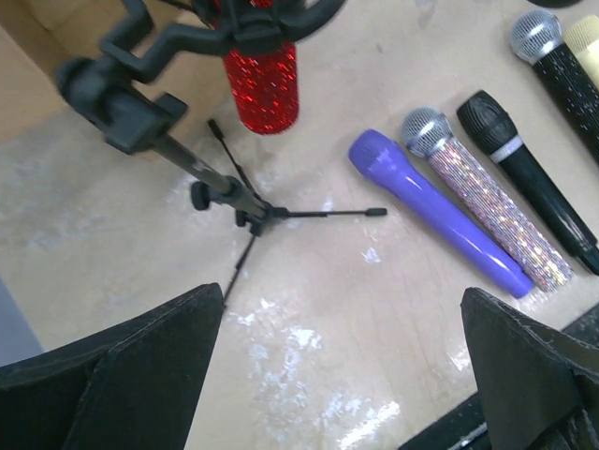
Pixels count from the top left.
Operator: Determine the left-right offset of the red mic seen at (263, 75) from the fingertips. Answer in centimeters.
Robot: left: 4.4 cm
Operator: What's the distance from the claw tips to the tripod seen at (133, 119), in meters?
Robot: about 0.090 m
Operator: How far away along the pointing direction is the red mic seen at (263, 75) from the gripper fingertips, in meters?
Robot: about 0.118 m
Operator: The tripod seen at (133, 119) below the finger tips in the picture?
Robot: no
